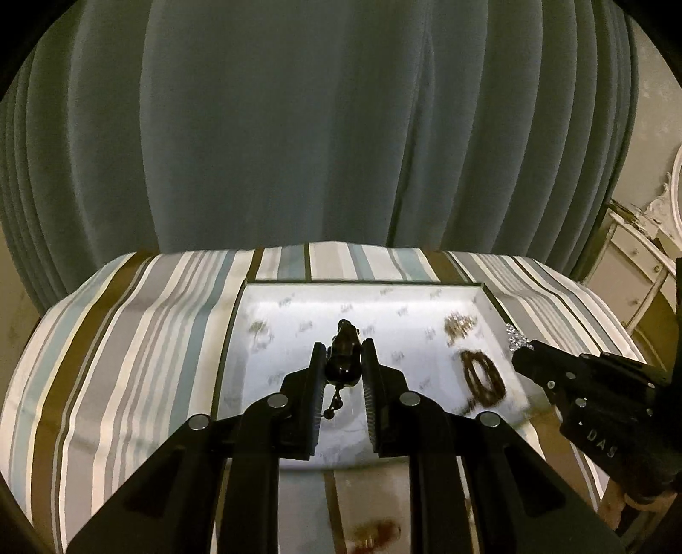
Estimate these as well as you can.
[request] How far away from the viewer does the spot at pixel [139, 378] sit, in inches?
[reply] approx. 8.0 inches
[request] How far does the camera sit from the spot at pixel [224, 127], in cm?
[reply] approx. 45.9 centimetres
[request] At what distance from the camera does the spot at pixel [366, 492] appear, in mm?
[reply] approx. 160 millimetres
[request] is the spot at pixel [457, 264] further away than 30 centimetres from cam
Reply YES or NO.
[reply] YES
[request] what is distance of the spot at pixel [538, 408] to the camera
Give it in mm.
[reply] approx. 217 millimetres
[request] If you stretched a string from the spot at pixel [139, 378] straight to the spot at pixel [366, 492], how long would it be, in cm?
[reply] approx. 25.0 centimetres
